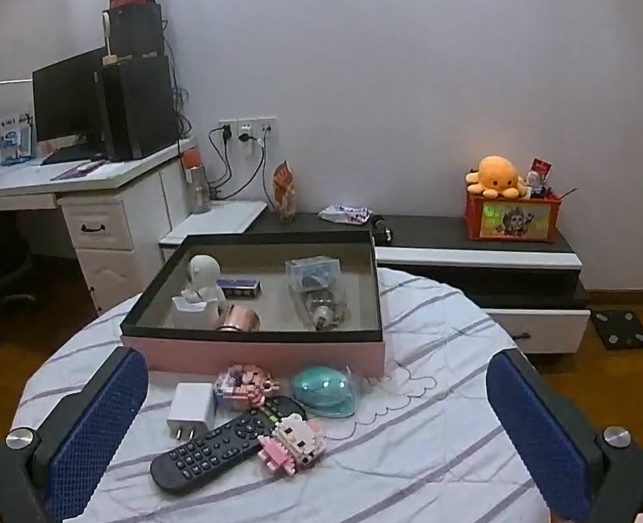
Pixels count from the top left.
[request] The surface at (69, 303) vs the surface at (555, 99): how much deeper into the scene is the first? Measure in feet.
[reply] ~1.9 ft.
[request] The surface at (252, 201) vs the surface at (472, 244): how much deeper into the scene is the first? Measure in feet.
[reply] ~1.2 ft.
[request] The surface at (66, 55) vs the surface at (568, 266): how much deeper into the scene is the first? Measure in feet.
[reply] ~1.2 ft.
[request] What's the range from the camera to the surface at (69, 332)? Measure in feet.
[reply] ~5.3 ft.
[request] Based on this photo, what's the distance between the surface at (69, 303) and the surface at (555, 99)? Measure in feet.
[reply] ~7.9 ft.
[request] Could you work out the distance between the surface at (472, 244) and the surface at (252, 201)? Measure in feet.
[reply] ~3.0 ft.
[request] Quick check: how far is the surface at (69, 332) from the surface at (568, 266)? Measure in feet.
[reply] ~6.7 ft.
